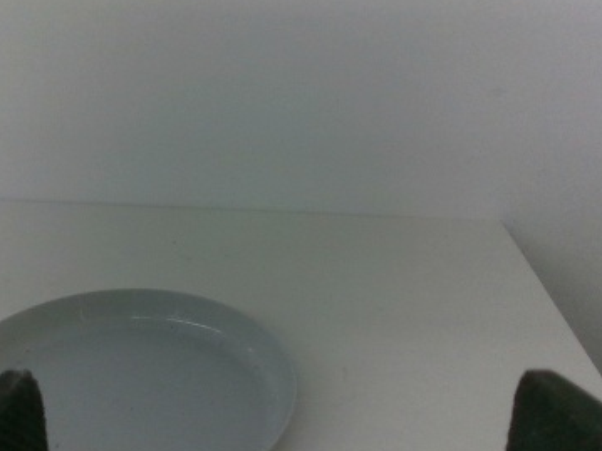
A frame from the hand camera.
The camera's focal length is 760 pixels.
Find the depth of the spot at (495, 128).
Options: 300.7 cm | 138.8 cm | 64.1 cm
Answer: 64.1 cm
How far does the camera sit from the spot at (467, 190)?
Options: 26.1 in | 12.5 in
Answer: 26.1 in
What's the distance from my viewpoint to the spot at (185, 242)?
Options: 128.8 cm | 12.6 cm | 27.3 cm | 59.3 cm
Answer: 59.3 cm
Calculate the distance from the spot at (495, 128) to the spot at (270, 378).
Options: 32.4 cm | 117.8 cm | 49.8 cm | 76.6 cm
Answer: 32.4 cm
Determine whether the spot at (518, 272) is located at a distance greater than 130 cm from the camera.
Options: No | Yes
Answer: No
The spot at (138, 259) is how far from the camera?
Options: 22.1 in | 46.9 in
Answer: 22.1 in
